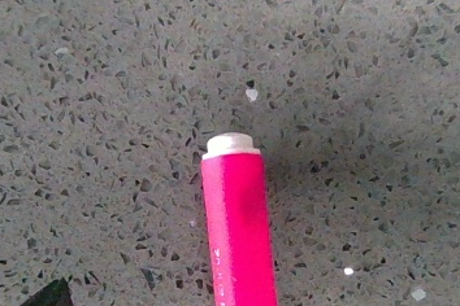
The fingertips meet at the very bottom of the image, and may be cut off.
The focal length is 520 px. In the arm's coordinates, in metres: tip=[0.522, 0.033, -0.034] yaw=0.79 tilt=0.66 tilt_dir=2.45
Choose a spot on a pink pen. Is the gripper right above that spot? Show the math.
Pink pen: pixel (233, 165)
Where the gripper would land: (274, 287)
Offset right in the picture ≈ -0.010 m
Offset up in the picture ≈ 0.029 m
Picture right, in the arm's axes = (cos(yaw), sin(yaw)) = (cos(0.79), sin(0.79)) = (0.704, 0.710)
Picture up, in the arm's axes = (-sin(yaw), cos(yaw)) = (-0.710, 0.704)
Move = offset right * picture right + offset up * picture up = -0.010 * (0.704, 0.710) + 0.029 * (-0.710, 0.704) = (-0.028, 0.013) m
Target = tip + move = (0.522, 0.033) + (-0.028, 0.013) = (0.494, 0.046) m
Distance to move = sqrt((-0.028)^2 + 0.013^2) = 0.031 m
Lined up (within 0.02 m)? 0.031 >= 0.02, so no
